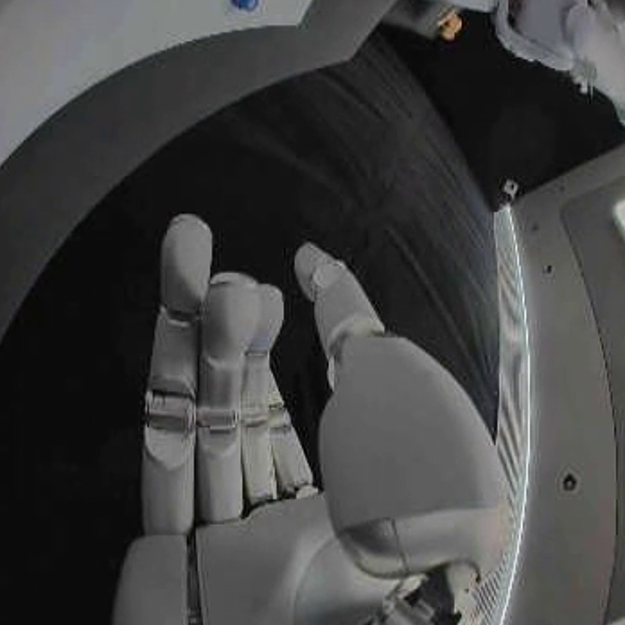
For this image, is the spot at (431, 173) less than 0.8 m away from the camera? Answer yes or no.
No
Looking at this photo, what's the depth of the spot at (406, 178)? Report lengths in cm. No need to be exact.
127 cm.
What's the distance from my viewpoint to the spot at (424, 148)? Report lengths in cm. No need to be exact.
Close to 160 cm.
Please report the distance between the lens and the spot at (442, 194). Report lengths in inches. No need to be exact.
62 in.
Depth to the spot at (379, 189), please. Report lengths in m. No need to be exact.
Roughly 1.07 m.
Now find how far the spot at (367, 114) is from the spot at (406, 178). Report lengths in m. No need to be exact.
Somewhere around 0.37 m.
